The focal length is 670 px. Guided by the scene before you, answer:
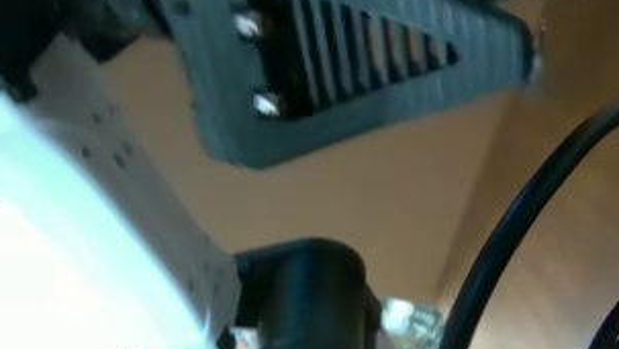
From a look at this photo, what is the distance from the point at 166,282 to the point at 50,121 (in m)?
0.098

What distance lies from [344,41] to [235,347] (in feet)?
0.834

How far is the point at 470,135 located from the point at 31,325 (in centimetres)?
194.3

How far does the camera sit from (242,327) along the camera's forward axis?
384mm

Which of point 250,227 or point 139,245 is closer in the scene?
point 139,245

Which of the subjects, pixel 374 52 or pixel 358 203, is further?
pixel 358 203

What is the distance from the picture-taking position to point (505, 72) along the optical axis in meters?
0.138

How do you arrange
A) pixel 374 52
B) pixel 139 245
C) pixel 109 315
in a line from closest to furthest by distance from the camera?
1. pixel 374 52
2. pixel 139 245
3. pixel 109 315

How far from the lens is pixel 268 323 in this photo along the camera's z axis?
0.384m

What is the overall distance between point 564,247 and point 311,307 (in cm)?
45.8

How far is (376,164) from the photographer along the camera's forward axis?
3.456 ft

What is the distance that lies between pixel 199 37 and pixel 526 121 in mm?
842

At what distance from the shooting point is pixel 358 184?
1.061 m

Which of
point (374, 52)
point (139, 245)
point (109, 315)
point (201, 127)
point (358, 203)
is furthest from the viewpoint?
point (358, 203)

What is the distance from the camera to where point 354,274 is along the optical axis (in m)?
0.407

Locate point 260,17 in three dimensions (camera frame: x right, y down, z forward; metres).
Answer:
(-0.010, -0.036, 0.154)

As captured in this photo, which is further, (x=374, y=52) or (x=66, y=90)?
(x=66, y=90)

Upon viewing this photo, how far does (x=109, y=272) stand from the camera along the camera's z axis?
0.335 m

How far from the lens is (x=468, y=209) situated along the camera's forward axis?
105.3 cm

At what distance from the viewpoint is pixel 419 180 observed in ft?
3.484

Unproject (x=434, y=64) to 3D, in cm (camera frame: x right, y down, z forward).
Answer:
(2.9, -2.5, 14.8)

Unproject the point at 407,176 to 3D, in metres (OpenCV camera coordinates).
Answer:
(0.160, 0.003, 1.060)

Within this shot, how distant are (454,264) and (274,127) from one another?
92.6 centimetres
